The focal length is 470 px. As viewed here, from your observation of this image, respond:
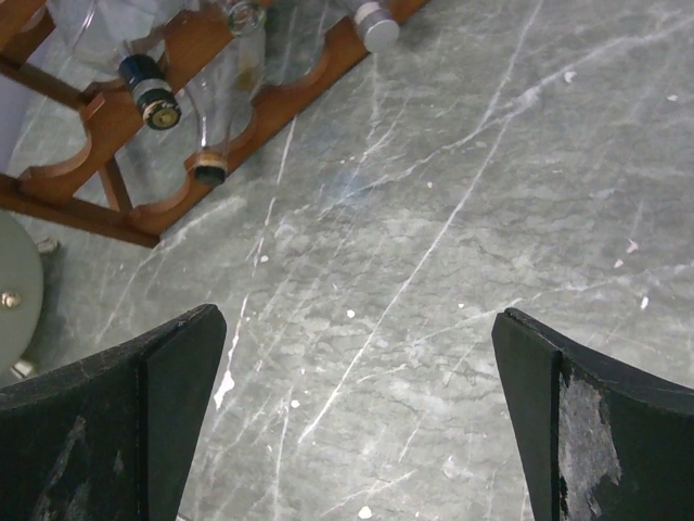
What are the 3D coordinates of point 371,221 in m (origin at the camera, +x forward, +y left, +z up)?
(0.422, -0.023, 0.035)

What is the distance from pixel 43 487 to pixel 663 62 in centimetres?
42.7

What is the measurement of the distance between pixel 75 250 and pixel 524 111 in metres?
0.550

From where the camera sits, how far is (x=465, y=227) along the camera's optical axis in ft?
1.249

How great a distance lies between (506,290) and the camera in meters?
0.356

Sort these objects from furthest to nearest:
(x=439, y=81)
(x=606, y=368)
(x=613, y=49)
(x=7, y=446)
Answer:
(x=439, y=81) → (x=613, y=49) → (x=606, y=368) → (x=7, y=446)

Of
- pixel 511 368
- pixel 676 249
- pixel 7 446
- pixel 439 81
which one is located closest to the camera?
pixel 7 446

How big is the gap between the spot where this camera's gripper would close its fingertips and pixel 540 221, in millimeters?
256

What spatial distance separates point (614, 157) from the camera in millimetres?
338

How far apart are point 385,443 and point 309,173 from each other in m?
0.258

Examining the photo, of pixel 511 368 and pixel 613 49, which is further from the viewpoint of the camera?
pixel 613 49

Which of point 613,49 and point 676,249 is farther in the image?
point 613,49

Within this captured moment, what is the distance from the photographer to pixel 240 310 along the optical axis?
47.0 centimetres

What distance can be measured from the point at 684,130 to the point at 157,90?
1.268ft

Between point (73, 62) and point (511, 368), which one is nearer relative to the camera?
point (511, 368)

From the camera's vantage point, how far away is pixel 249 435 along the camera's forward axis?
1.433ft

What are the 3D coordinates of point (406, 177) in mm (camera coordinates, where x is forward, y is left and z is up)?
(416, -53, 74)

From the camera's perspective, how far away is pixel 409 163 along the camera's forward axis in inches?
16.42

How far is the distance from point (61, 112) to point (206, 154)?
379 millimetres

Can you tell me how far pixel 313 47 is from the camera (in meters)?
0.496

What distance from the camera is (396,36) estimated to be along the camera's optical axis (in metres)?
0.407

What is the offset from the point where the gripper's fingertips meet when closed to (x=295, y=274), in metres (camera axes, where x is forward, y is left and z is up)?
(0.299, 0.052, 0.005)

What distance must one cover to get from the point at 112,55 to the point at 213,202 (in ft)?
0.581

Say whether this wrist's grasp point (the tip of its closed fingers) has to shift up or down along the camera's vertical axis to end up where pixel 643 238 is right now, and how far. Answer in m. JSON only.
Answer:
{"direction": "up", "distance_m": 0.034}

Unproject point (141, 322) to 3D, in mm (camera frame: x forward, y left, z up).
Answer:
(530, 225, -68)

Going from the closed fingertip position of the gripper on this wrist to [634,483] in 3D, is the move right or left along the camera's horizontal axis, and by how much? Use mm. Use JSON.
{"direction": "right", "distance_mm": 39}

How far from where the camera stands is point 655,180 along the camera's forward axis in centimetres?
32.2
